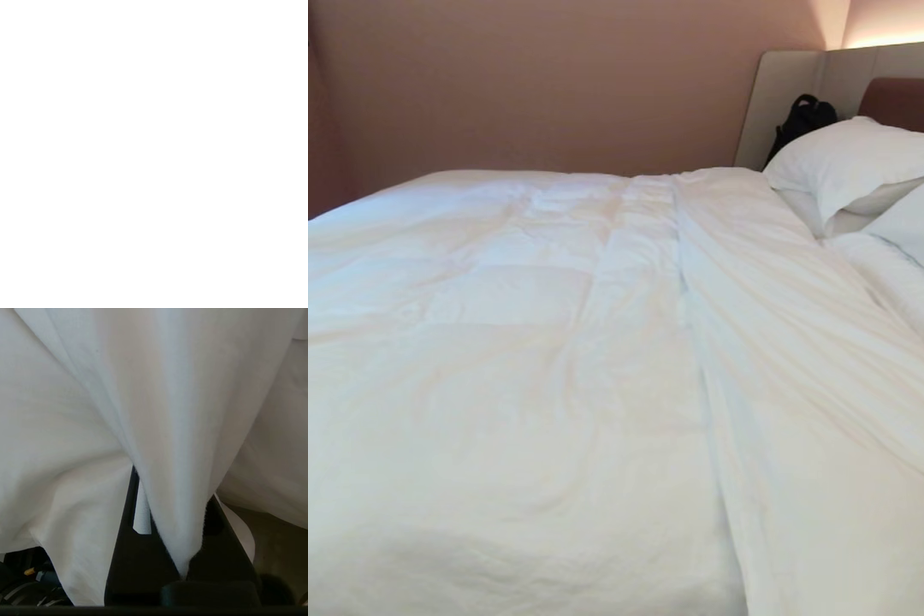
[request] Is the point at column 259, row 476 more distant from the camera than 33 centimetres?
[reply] no
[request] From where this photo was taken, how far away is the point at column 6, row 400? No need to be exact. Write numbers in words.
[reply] seventeen centimetres
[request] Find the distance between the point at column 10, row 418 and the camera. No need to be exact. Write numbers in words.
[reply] eighteen centimetres
